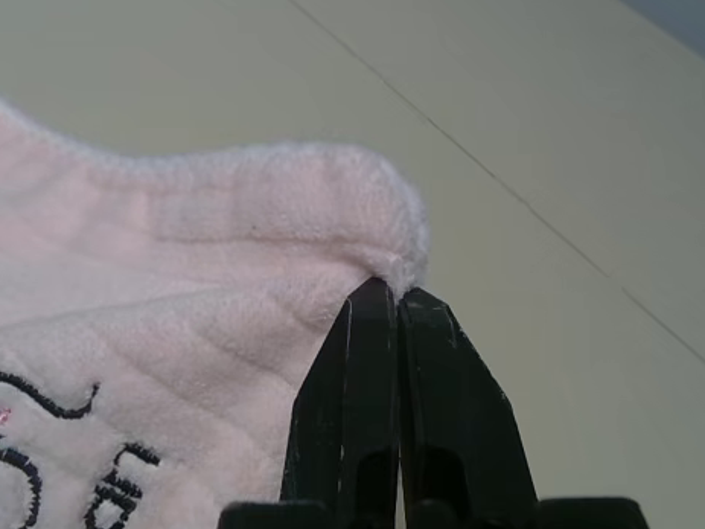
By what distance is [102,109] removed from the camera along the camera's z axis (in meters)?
0.28

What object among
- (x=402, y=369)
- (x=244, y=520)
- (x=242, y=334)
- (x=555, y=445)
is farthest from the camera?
(x=555, y=445)

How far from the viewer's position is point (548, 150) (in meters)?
0.44

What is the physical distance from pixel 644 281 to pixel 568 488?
17.8 cm

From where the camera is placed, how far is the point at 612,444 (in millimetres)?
281

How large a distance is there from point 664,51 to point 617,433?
0.61 metres

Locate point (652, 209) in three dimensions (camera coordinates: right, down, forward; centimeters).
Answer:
(21.9, -4.0, 44.8)

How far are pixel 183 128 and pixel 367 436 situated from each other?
248mm

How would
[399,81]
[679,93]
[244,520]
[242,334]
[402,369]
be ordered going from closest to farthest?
[244,520] < [402,369] < [242,334] < [399,81] < [679,93]

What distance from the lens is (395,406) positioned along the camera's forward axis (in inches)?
3.41

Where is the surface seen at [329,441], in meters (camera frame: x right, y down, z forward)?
(-0.003, 0.024, 0.082)

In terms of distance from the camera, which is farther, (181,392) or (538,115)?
(538,115)

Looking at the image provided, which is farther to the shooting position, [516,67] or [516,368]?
[516,67]

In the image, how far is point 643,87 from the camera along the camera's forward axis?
0.61 m

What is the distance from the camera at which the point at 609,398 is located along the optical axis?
0.981ft

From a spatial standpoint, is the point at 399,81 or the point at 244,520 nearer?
the point at 244,520

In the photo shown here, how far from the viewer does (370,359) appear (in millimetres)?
96

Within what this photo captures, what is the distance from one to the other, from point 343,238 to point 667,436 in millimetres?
242

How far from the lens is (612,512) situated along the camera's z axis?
68 millimetres

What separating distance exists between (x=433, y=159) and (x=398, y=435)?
305 millimetres

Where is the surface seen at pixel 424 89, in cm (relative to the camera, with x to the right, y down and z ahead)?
(5.0, -12.4, 42.5)

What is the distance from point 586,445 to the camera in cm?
27.3

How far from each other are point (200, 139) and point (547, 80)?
1.155 ft
